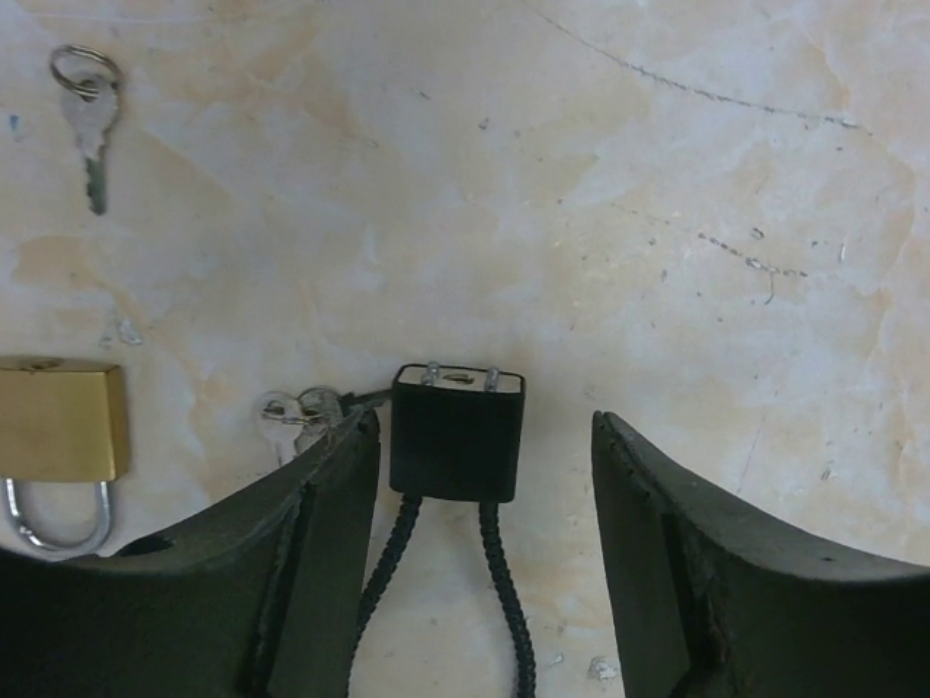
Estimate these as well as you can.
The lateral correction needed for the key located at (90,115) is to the left.
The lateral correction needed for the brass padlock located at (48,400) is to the left.
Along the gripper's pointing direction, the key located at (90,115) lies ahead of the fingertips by six centimetres.
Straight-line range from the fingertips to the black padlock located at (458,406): one centimetre.
